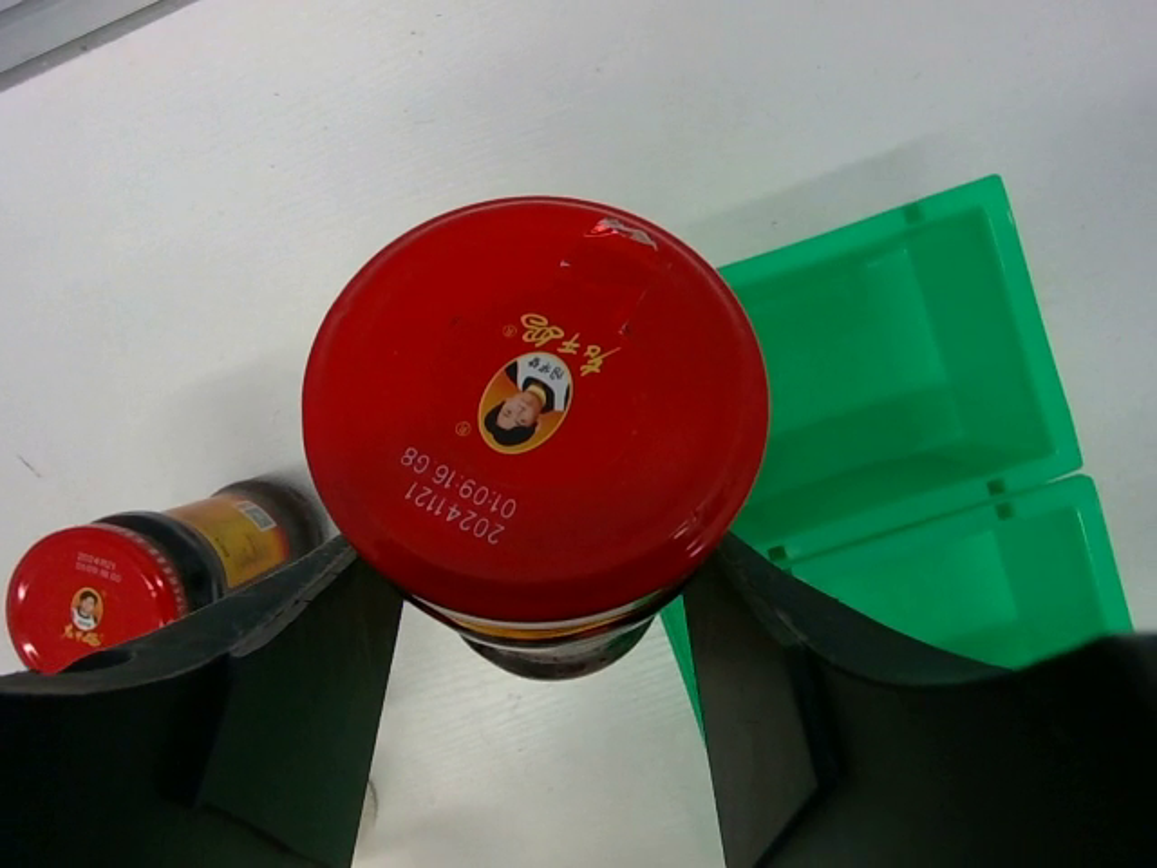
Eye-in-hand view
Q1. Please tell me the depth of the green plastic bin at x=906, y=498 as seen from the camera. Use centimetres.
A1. about 27.7 centimetres

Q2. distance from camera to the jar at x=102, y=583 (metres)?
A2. about 0.246 metres

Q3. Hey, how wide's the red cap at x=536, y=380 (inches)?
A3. about 2.5 inches

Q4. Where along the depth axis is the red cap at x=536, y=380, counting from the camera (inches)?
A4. about 3.8 inches

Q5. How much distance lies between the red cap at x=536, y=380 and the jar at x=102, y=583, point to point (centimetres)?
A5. about 22.7 centimetres

